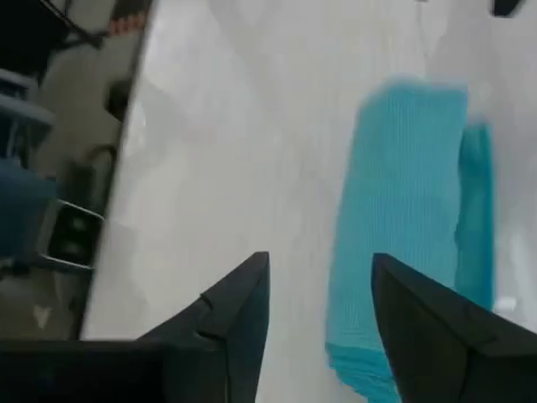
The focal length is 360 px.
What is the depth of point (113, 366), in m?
0.035
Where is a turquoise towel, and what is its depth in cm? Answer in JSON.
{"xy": [404, 202], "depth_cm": 17.9}
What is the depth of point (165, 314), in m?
0.243
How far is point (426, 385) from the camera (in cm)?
7.3
